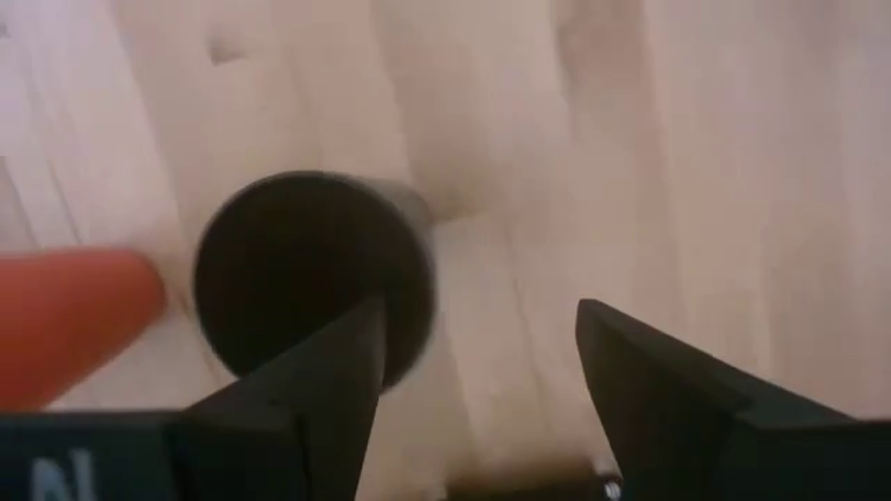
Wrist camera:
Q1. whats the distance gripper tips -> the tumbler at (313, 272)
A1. About 58 mm

